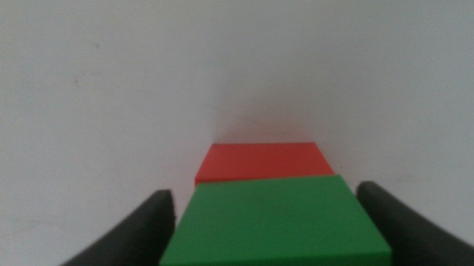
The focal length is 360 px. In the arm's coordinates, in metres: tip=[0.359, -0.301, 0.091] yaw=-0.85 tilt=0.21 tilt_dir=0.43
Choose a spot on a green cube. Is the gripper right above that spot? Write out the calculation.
Green cube: at (274, 222)
Where the gripper would land: (259, 168)
Gap right in the image ≈ -0.001 m
Gap up in the image ≈ 0.010 m (as if seen from straight overhead; perspective puts the point's pixel below the landing spot)
Image right, in the arm's axes = (cos(yaw), sin(yaw)) = (cos(-0.85), sin(-0.85)) = (0.660, -0.751)
Image up, in the arm's axes = (-sin(yaw), cos(yaw)) = (0.751, 0.660)
Move = gap right × image right + gap up × image up = -0.001 × (0.660, -0.751) + 0.010 × (0.751, 0.660) = (0.007, 0.007) m
Goal = tip + move = (0.359, -0.301) + (0.007, 0.007) = (0.366, -0.294) m
Length of the move = √(0.007² + 0.007²) = 0.010 m
Lined up (within 0.02 m)? 0.010 < 0.02, so yes
